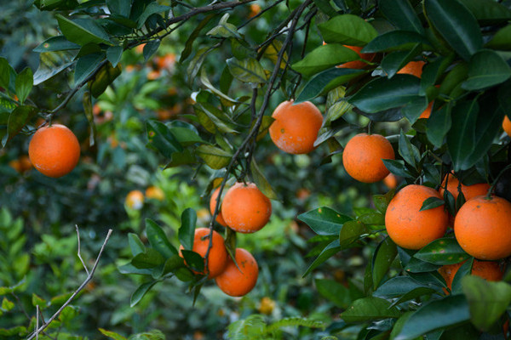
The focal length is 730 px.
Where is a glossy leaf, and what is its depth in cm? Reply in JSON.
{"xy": [324, 59], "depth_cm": 79.6}
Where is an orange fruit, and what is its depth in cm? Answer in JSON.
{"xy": [476, 270], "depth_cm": 84.3}
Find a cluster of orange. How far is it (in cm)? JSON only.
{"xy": [239, 220], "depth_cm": 107.0}
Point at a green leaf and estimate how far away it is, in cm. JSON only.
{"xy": [326, 82], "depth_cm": 80.6}
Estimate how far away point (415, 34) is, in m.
0.76
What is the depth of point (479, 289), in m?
0.66
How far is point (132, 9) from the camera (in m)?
1.00
